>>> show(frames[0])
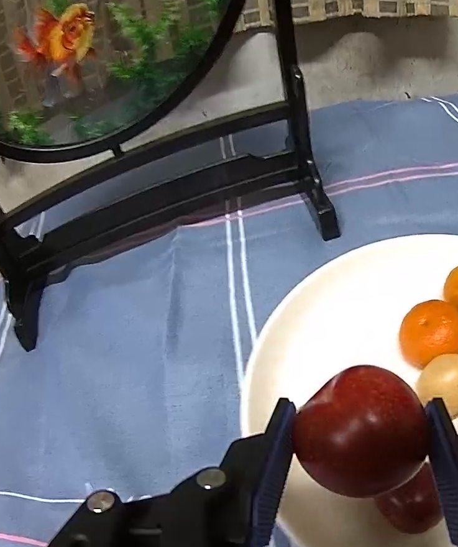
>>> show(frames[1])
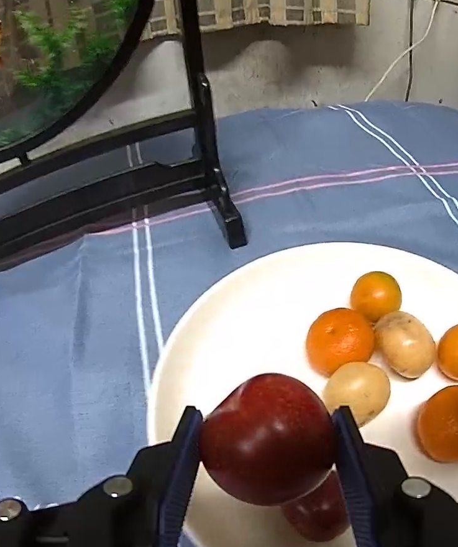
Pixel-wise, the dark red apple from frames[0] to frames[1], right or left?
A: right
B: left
B
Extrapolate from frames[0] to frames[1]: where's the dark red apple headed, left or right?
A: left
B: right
A
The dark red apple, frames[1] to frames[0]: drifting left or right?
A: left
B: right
B
